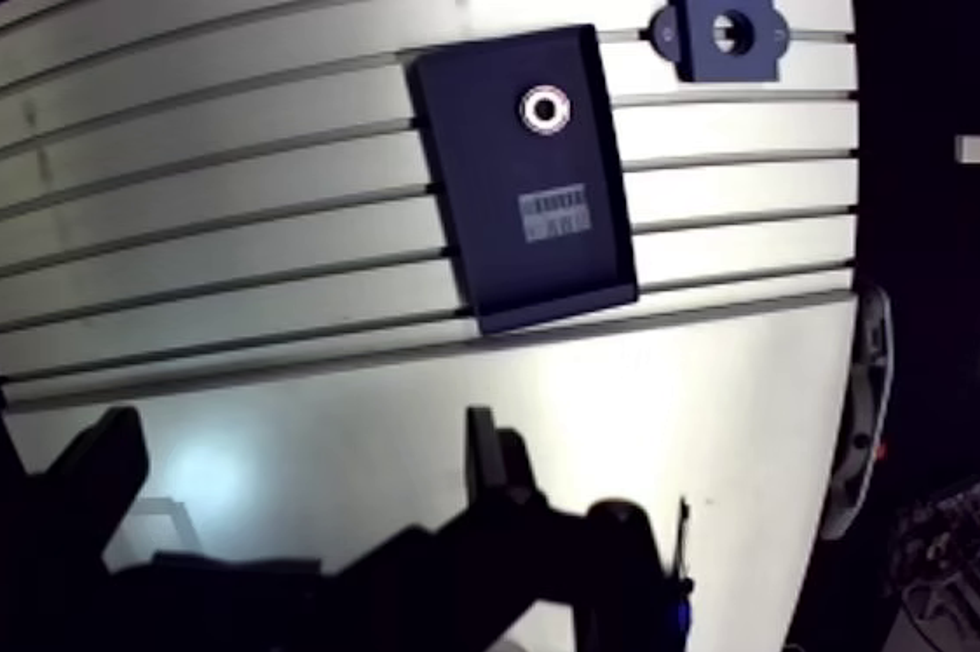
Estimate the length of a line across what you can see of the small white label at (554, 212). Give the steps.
Real size ≈ 3.5 cm
Opposite edges: (550, 190), (559, 237)
Apparent size = √((559 - 550)² + (237 - 190)²) = 48 px
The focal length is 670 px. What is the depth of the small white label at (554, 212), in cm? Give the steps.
Depth = focal length × real size / apparent size = 670 × 3.5 / 48 = 48.9 cm
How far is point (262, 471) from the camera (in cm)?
56.5
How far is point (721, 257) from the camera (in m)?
0.504
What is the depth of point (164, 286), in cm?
50.8
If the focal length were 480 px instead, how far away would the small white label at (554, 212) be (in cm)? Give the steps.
Depth = focal length × real size / apparent size = 480 × 3.5 / 48 = 35.0 cm
